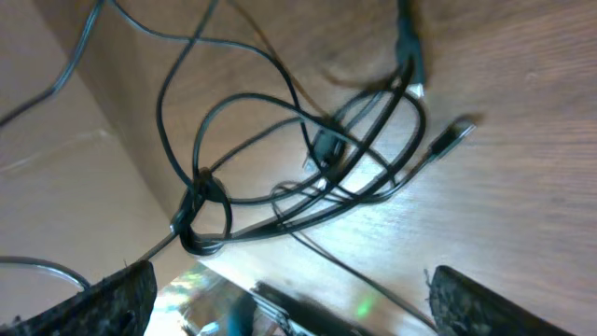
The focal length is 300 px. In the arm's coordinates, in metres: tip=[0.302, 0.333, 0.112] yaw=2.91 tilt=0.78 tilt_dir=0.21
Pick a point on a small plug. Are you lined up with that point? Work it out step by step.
Small plug: pixel (463, 126)
Where the gripper would land, going straight down: (446, 120)
Gap right in the picture ≈ 0.008 m
Gap up in the picture ≈ 0.000 m
Picture right, in the arm's axes = (cos(yaw), sin(yaw)) = (cos(2.91), sin(2.91)) = (-0.973, 0.230)
Picture up, in the arm's axes = (-sin(yaw), cos(yaw)) = (-0.230, -0.973)
Move = gap right * picture right + gap up * picture up = 0.008 * (-0.973, 0.230) + 0.000 * (-0.230, -0.973) = (-0.008, 0.002) m
Goal = tip + move = (0.302, 0.333) + (-0.008, 0.002) = (0.294, 0.335) m
Distance to move = sqrt((-0.008)^2 + 0.002^2) = 0.008 m
Lined up (within 0.02 m)? 0.008 < 0.02, so yes
